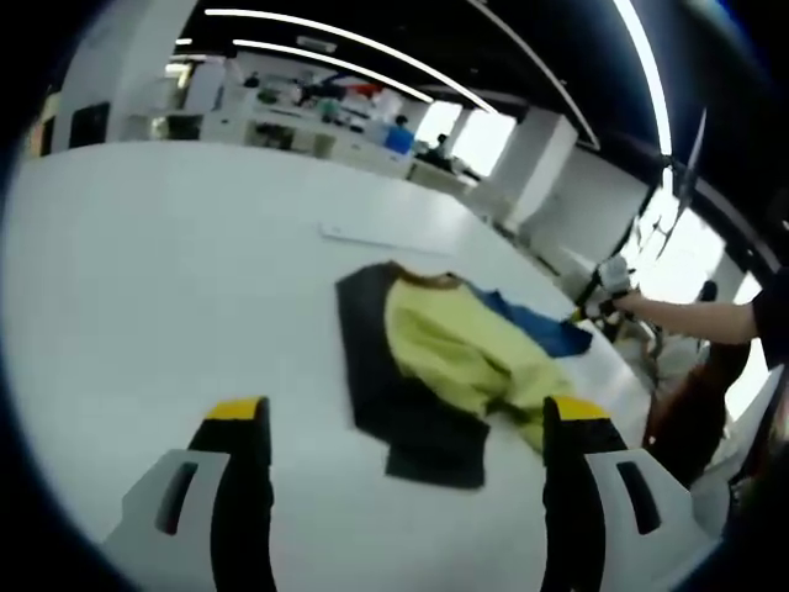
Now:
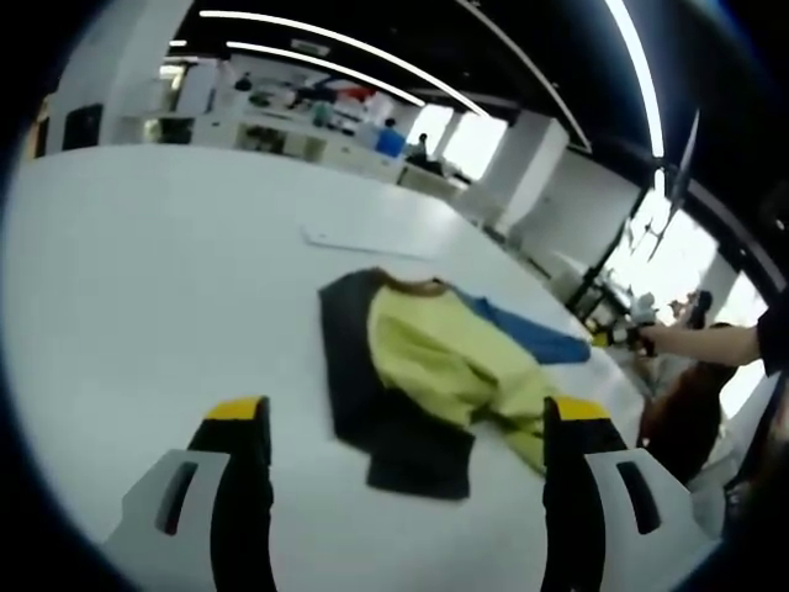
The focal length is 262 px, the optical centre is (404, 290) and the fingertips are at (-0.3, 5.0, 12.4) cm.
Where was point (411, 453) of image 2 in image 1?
[428, 441]
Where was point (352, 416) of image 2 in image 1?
[370, 405]
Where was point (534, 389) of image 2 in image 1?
[546, 381]
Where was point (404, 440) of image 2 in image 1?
[422, 429]
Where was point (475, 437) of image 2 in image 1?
[490, 427]
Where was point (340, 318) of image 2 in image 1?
[358, 310]
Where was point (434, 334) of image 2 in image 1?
[449, 327]
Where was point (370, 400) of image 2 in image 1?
[388, 389]
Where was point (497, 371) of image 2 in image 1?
[510, 363]
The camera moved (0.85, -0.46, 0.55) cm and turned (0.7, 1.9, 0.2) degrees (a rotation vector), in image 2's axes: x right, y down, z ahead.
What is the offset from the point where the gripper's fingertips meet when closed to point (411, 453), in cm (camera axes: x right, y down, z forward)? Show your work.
In image 1: (428, 441)
Lens distortion: too large to triangulate
Depth by eye ≈ 17.8 cm
Right of the camera ≈ 0.5 cm
Down from the camera ≈ 12.9 cm
From the fingertips = (right, down, depth) − fingertips = (0.5, 12.9, 17.8) − (-0.3, 5.0, 12.4) = (0.8, 7.9, 5.4) cm
Is that point where the fingertips would close? no
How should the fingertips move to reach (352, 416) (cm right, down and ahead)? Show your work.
In image 1: (370, 405)
Lens distortion: too large to triangulate
Depth by eye ≈ 18.2 cm
Right of the camera ≈ -4.0 cm
Down from the camera ≈ 9.7 cm
From the fingertips = (right, down, depth) − fingertips = (-4.0, 9.7, 18.2) − (-0.3, 5.0, 12.4) = (-3.7, 4.7, 5.8) cm
Is that point where the fingertips would close? no
